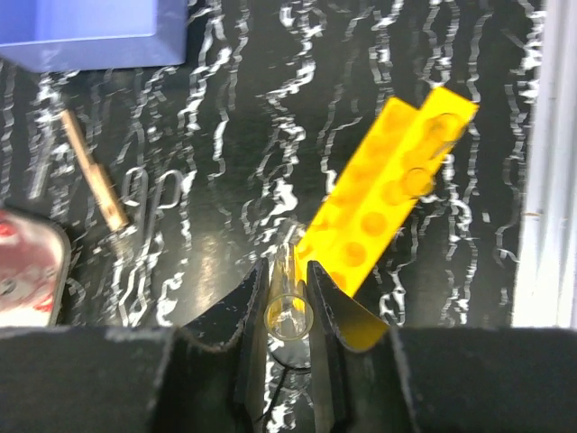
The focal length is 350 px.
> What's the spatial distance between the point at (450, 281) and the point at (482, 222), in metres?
0.073 metres
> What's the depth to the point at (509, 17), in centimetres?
37.7 centimetres
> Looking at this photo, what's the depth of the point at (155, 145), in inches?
17.7 inches
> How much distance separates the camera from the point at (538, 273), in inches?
15.0 inches
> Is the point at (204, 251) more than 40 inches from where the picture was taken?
No
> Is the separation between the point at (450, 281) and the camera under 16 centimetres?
No
